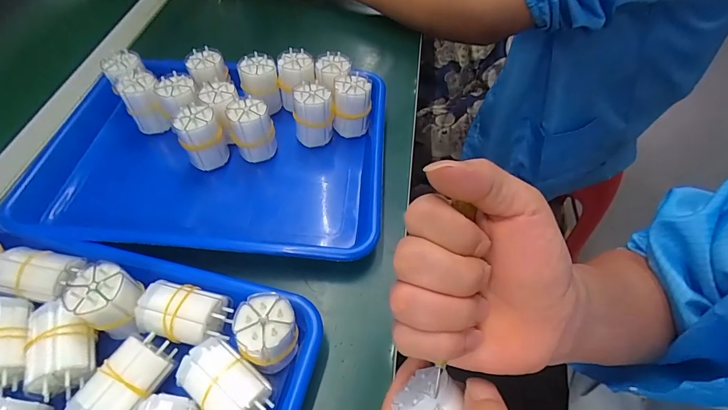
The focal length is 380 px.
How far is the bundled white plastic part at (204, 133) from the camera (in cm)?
37.7
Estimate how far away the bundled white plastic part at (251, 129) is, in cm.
38.4
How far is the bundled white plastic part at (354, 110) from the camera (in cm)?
41.2
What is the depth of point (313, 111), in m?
0.384
